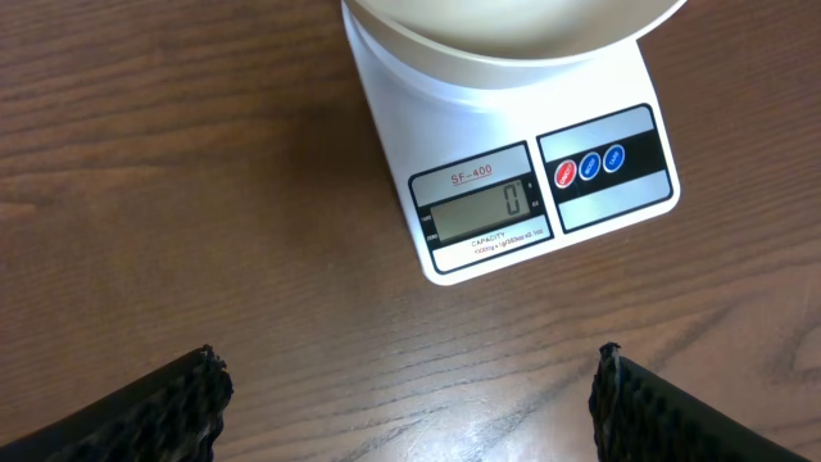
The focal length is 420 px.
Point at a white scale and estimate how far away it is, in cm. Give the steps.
Position in the image: (531, 166)
Opposite edges: (384, 148), (643, 64)
Size in the image = √((643 − 384)² + (148 − 64)²) = 272 px
Actual size ≈ 15.0 cm
Depth = focal length × actual size ÷ size in the image = 420 × 15.0 ÷ 272 = 23.2 cm
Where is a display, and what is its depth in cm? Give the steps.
Position in the image: (491, 207)
Opposite edges: (436, 225), (525, 196)
Size in the image = √((525 − 436)² + (225 − 196)²) = 94 px
Actual size ≈ 5.1 cm
Depth = focal length × actual size ÷ size in the image = 420 × 5.1 ÷ 94 = 22.8 cm
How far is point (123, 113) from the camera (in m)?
0.237
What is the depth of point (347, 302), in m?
0.234
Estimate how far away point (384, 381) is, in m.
0.232
